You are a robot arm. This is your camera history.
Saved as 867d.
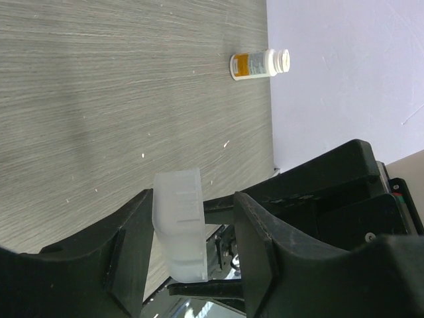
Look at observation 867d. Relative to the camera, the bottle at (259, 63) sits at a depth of 538mm.
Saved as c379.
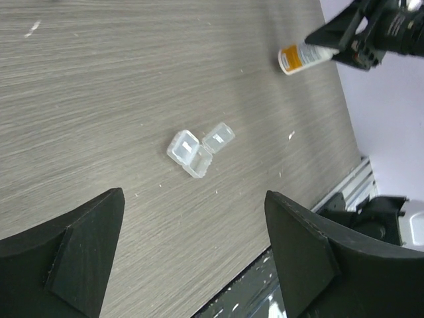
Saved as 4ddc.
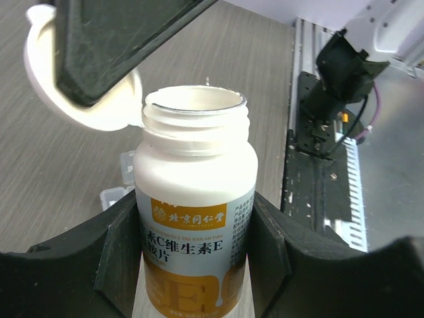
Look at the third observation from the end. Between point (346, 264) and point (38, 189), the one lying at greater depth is point (38, 189).
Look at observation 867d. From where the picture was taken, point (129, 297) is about 91mm away.
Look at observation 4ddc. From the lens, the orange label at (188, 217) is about 98mm away.
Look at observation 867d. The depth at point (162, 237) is 129mm.
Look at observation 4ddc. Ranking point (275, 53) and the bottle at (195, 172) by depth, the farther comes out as point (275, 53).
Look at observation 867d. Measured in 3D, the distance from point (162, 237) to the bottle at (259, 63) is 474mm.
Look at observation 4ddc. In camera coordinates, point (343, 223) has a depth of 419mm.
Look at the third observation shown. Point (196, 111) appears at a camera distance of 88mm.
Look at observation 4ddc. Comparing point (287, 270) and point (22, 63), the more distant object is point (22, 63).
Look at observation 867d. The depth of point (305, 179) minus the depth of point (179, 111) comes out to -261mm.
